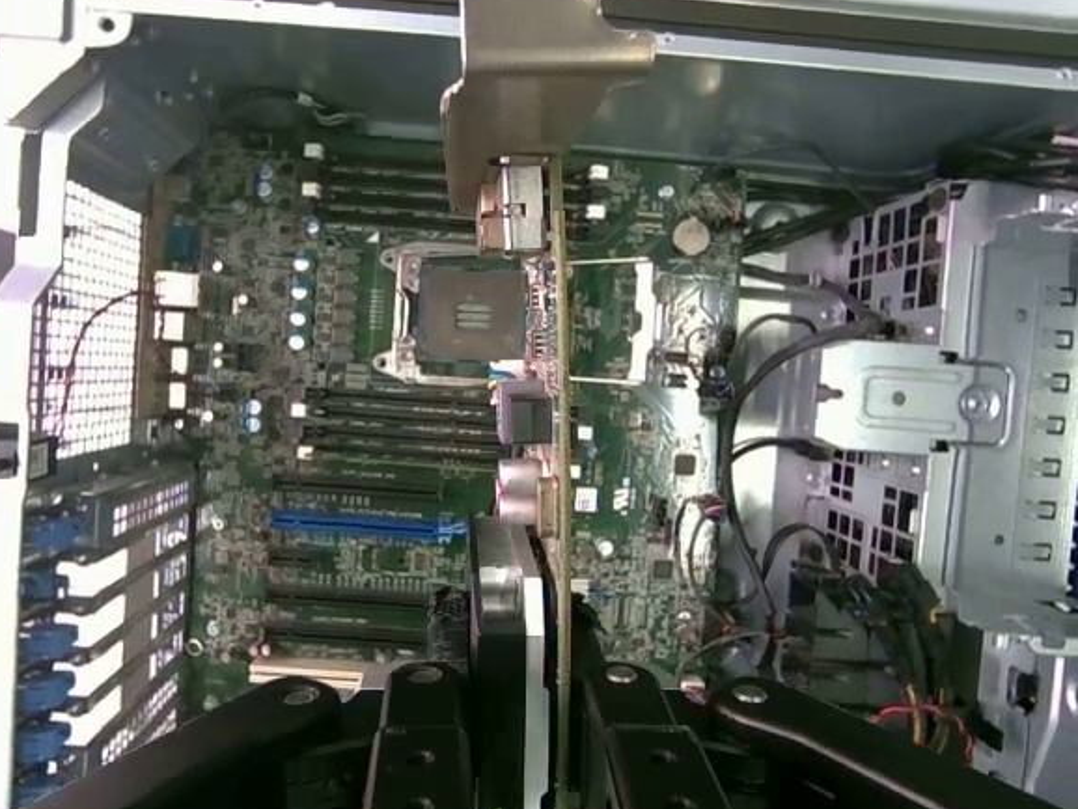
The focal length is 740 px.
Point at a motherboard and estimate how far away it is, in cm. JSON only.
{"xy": [372, 362], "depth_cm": 39.5}
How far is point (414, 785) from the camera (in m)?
0.078
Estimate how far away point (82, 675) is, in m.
0.292
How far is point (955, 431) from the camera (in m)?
0.319
